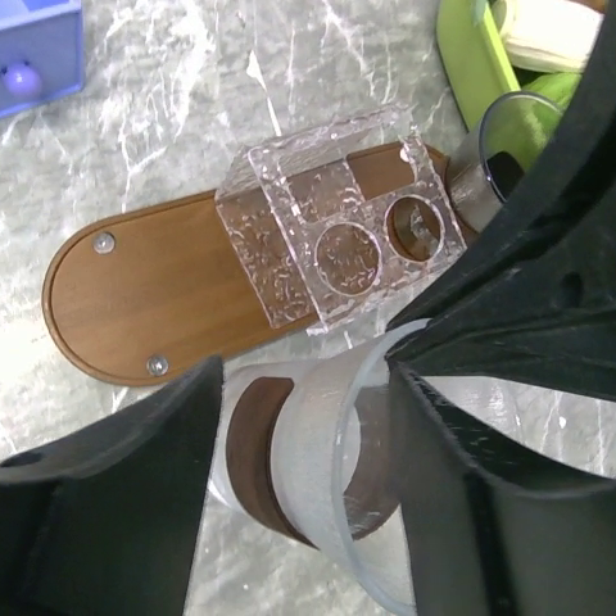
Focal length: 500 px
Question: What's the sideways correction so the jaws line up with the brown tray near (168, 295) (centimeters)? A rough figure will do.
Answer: 9 cm left

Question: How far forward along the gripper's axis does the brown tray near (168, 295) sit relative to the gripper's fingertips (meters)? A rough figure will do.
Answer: 0.11 m

